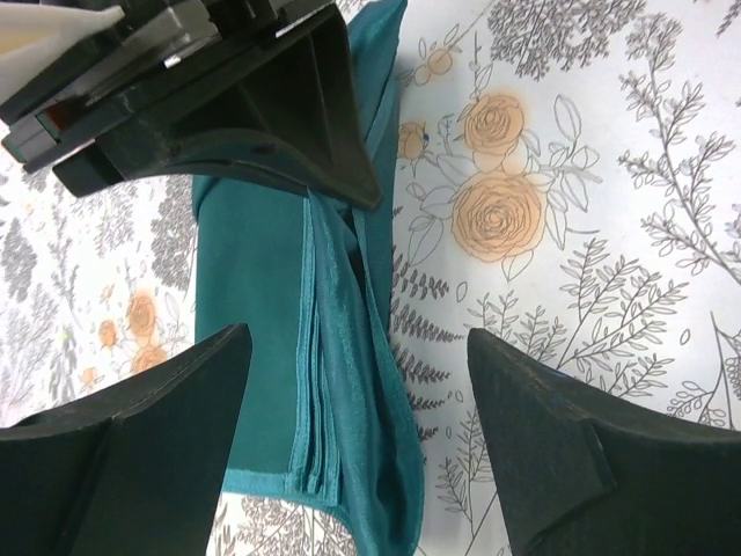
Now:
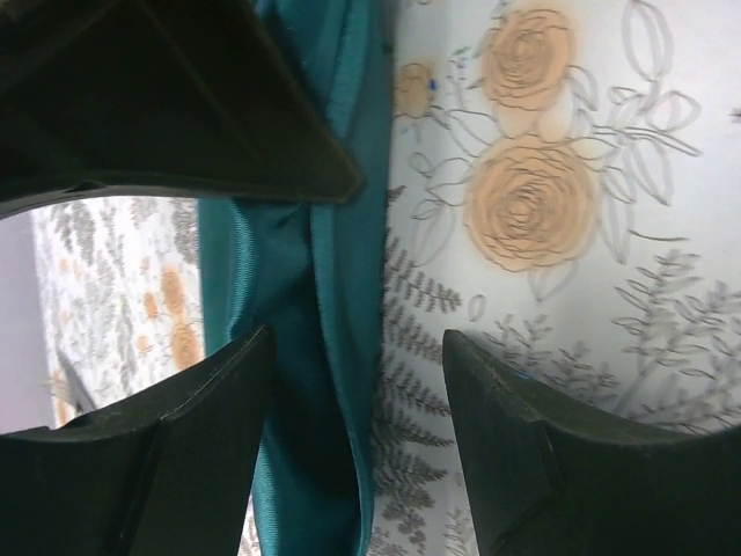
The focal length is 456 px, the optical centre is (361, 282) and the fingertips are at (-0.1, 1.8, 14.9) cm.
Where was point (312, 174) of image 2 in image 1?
[360, 182]
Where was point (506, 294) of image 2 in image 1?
[484, 279]
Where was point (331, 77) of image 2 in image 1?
[371, 121]
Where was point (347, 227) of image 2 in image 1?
[372, 231]
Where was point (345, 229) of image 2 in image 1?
[371, 232]
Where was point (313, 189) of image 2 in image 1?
[360, 192]
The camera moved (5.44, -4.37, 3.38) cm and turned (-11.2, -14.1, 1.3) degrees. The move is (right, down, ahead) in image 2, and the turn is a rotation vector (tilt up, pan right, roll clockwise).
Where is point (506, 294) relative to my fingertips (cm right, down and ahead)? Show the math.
Match in image 1: (484, 279)
Lens distortion: small
Without the rotation = (484, 279) rotated by (11.2, 14.1, -1.3) degrees = (620, 178)
Disparity in y = 178 - 294 = -116 px
Pixels from centre = 178 - 282 = -104 px
Depth = (focal length × move down - pixels from centre × move ahead) / disparity = (456 × (-4.37) - (-104) × 3.38) / (-116) = (-1992.72 - (-351.52)) / (-116) = -1641.2 / (-116) = 14.1 cm
Right of the camera = (x - centre x) × depth / focal length = (506 - 361) × 14.1 / 456 = 4.5 cm
Down from the camera = (y - centre y) × depth / focal length = (294 - 282) × 14.1 / 456 = 0.4 cm
Offset = (right, down, depth) - fingertips = (4.5, 0.4, 14.1) - (-0.1, 1.8, 14.9) = (4.6, -1.4, -0.8) cm
Between the fingers? maybe
